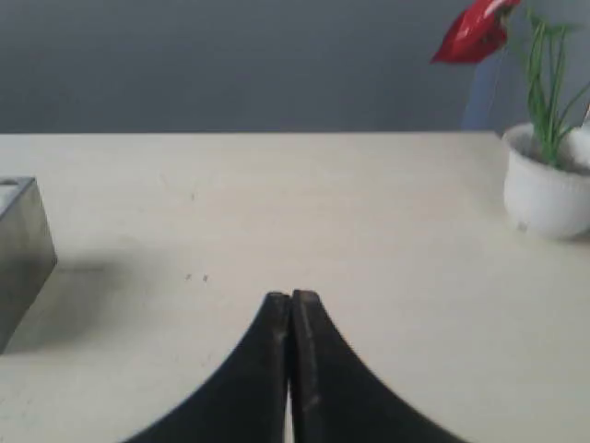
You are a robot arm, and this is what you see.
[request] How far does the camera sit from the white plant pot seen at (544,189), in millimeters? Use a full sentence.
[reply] The distance from the camera to the white plant pot seen at (544,189) is 457 mm.
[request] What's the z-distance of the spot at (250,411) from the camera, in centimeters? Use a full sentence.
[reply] The z-distance from the camera to the spot at (250,411) is 6.6 cm.
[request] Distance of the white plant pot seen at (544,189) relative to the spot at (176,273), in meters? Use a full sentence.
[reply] distance from the spot at (176,273) to the white plant pot seen at (544,189) is roughly 0.367 m
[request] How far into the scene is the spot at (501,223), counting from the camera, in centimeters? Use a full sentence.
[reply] Relative to the camera, the spot at (501,223) sits at a depth of 49.6 cm.
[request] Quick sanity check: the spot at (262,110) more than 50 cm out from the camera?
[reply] yes
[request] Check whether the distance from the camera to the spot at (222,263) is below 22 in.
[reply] yes
